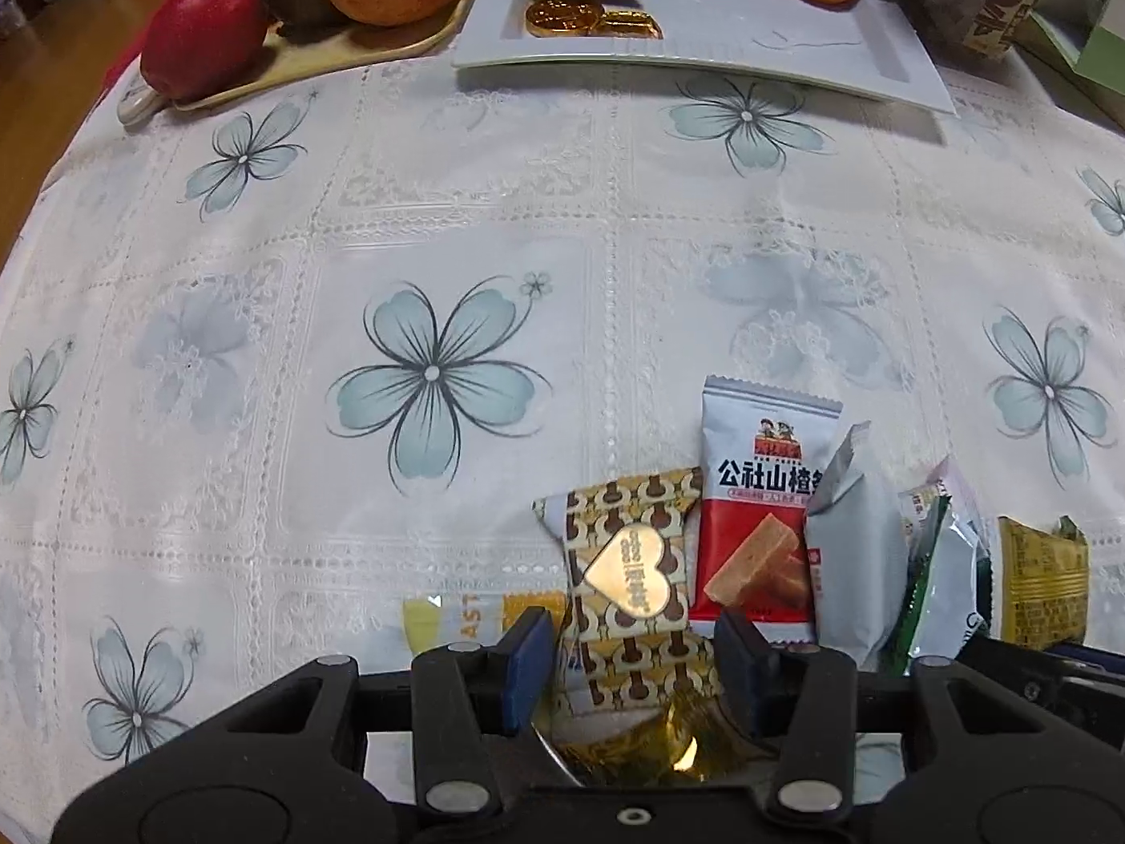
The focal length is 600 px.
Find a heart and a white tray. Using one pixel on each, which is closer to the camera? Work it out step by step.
Heart: at (631, 576), depth ≈ 17.4 cm
White tray: at (791, 46), depth ≈ 25.3 cm
Comparison: 17.4 < 25.3
Closer to the camera: heart
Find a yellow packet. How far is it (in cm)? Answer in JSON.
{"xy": [1040, 576], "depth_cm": 16.5}
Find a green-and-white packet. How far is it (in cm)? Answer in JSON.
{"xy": [942, 591], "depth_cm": 15.7}
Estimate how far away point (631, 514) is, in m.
0.18
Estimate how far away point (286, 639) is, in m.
0.17
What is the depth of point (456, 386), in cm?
20.0
